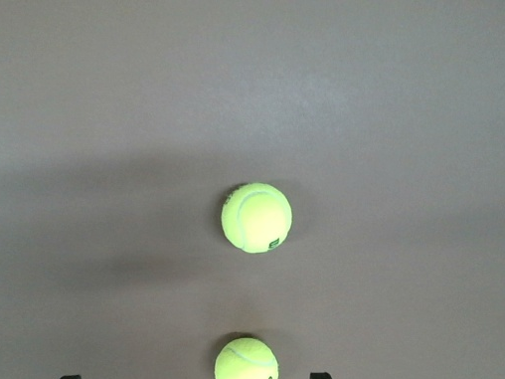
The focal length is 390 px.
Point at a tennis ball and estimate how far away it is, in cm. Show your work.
Pixel: (255, 211)
Endpoints: (222, 217), (291, 217)
Span in pixels = 291 - 222 = 69 px
Actual span ≈ 6.5 cm
Distance = focal length · actual span / span in pixels = 390 · 6.5 / 69 = 36.7 cm
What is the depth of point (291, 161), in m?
0.391
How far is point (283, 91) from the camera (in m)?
0.373
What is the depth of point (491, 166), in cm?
39.6
